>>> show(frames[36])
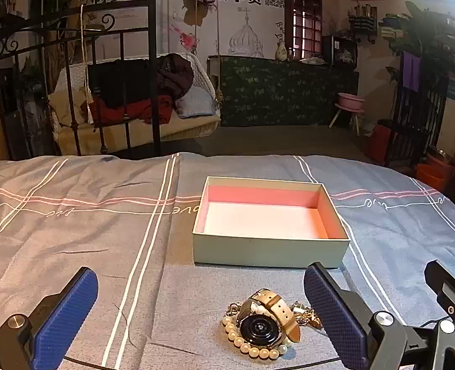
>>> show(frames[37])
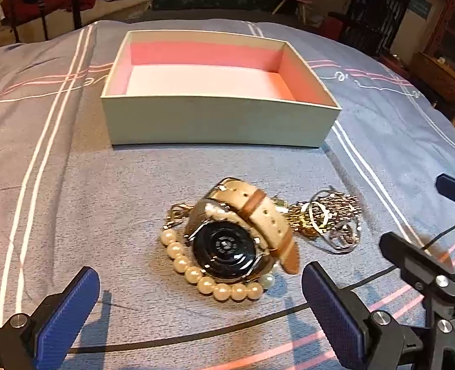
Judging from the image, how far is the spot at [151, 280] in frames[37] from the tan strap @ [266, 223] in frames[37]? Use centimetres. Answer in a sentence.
distance from the spot at [151, 280] in frames[37] to the tan strap @ [266, 223] in frames[37] is roughly 7.4 centimeters

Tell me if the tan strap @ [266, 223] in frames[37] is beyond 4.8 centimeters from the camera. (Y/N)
Y.

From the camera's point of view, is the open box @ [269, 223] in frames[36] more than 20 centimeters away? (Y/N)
Y.

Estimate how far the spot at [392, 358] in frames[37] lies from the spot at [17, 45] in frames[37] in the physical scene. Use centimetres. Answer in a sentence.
The vector from the spot at [17, 45] in frames[37] to the spot at [392, 358] in frames[37] has a length of 65.8 centimeters.

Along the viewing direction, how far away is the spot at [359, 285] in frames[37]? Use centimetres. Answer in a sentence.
The distance between the lens and the spot at [359, 285] in frames[37] is 15.3 centimeters.

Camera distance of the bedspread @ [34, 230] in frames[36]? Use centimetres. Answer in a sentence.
In camera coordinates, the bedspread @ [34, 230] in frames[36] has a depth of 34.9 centimeters.

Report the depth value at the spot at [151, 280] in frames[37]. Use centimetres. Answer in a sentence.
Measured from the camera, the spot at [151, 280] in frames[37] is 13.6 centimeters away.

